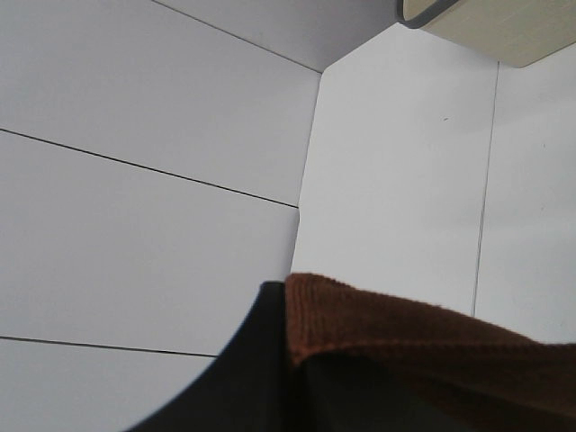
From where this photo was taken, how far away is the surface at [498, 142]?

approx. 0.682 metres

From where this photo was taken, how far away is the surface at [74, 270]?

approx. 0.963 metres

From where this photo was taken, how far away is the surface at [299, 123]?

approx. 1.284 metres

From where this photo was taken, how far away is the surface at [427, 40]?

approx. 0.896 metres

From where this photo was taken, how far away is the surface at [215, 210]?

approx. 1.132 metres

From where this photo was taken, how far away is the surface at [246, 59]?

approx. 1.223 metres

